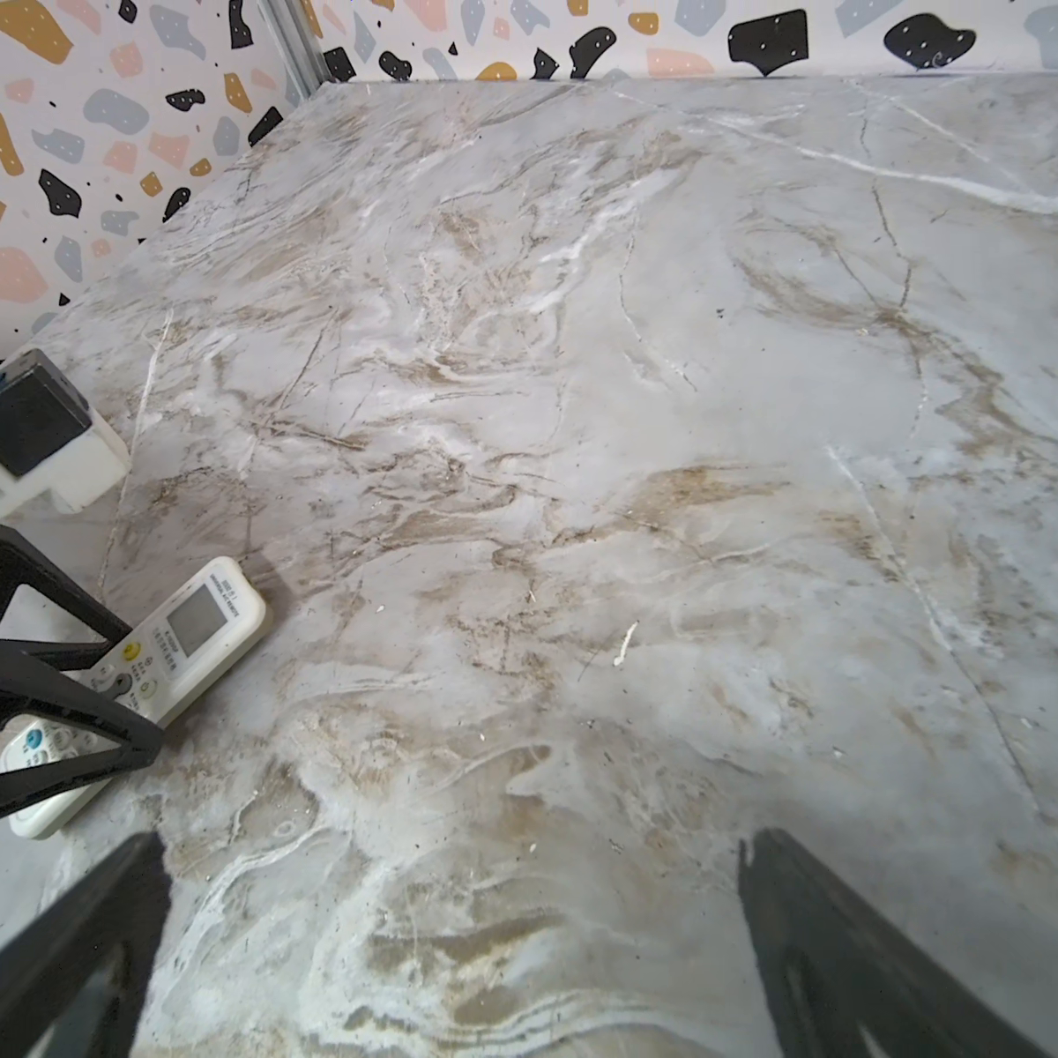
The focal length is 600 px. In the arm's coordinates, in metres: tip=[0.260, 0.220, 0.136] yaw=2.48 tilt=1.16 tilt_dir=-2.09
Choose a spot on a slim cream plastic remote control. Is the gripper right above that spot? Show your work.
Slim cream plastic remote control: pixel (209, 622)
Where the gripper would land: (571, 939)
Offset right in the image ≈ -0.146 m
Offset up in the image ≈ 0.118 m
Image right, in the arm's axes = (cos(yaw), sin(yaw)) = (cos(2.48), sin(2.48)) = (-0.789, 0.614)
Image up, in the arm's axes = (-sin(yaw), cos(yaw)) = (-0.614, -0.789)
Move = offset right × image right + offset up × image up = -0.146 × (-0.789, 0.614) + 0.118 × (-0.614, -0.789) = (0.043, -0.183) m
Target = tip + move = (0.260, 0.220) + (0.043, -0.183) = (0.303, 0.037) m
Length of the move = √(0.043² + (-0.183)²) = 0.188 m
Lined up (within 0.02 m)? 0.188 ≥ 0.02, so no
